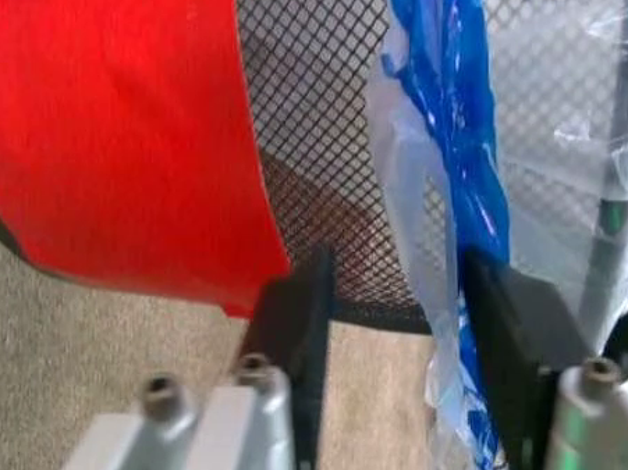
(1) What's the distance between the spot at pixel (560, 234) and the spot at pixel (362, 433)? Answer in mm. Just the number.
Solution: 597
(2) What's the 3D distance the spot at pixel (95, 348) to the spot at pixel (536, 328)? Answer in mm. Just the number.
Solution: 374
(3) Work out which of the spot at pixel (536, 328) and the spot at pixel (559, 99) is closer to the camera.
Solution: spot at pixel (536, 328)
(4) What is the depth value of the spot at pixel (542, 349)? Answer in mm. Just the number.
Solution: 82
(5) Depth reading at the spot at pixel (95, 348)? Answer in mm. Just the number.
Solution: 384
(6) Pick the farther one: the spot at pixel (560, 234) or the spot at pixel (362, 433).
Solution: spot at pixel (362, 433)
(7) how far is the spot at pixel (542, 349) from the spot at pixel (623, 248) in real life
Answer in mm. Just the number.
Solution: 56
